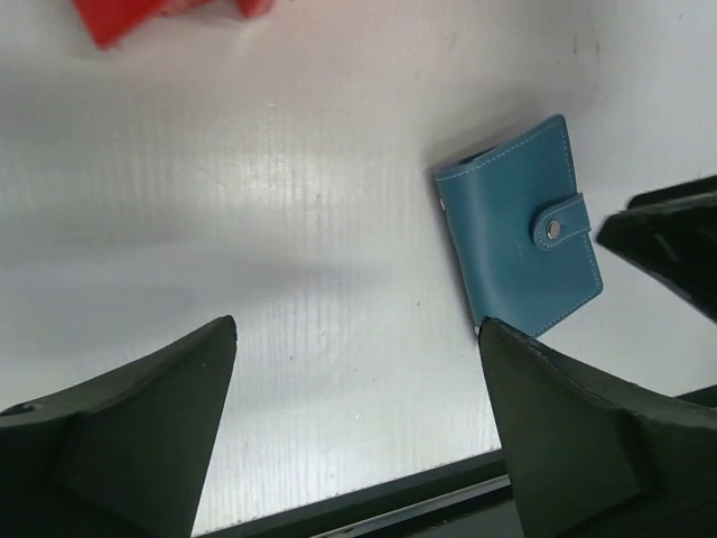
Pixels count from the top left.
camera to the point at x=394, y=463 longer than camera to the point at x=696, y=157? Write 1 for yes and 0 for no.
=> 0
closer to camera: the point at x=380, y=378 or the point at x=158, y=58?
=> The point at x=158, y=58
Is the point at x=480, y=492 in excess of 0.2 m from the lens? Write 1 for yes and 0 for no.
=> 1
